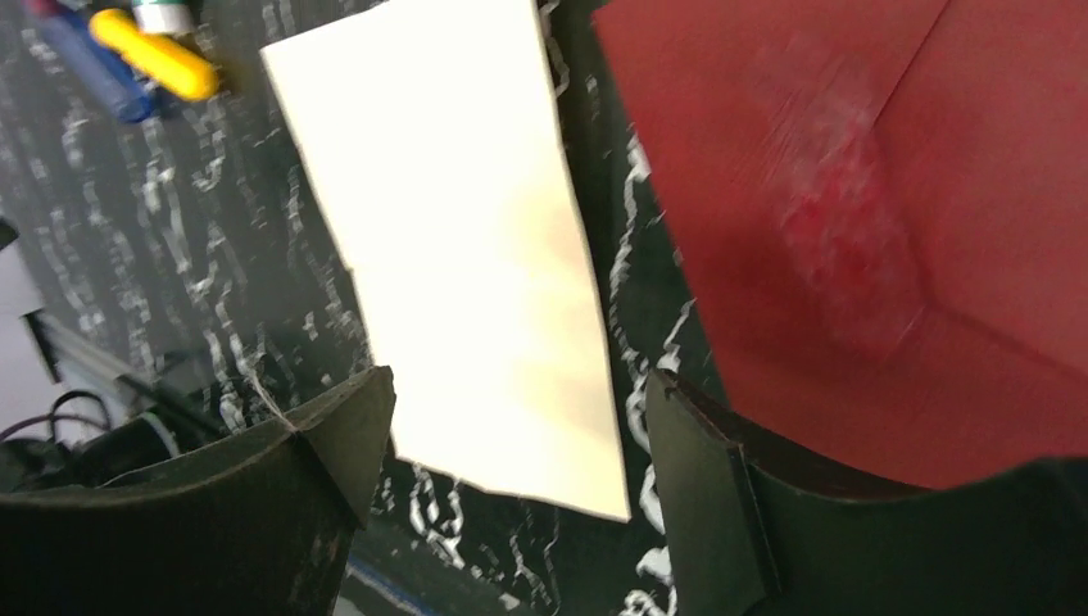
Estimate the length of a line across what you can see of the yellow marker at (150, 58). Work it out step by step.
True size ≈ 2.1 cm
Edge pixels: (143, 71), (164, 36)
Size in the image = √((164 - 143)² + (71 - 36)²) = 41 px
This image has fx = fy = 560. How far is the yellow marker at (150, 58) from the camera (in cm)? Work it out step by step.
Depth = focal length · true size / size in the image = 560 · 2.1 / 41 = 28.7 cm
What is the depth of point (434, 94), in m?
0.203
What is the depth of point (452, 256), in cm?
23.1
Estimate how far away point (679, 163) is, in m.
0.165
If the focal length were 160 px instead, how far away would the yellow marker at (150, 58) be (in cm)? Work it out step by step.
Depth = focal length · true size / size in the image = 160 · 2.1 / 41 = 8.2 cm
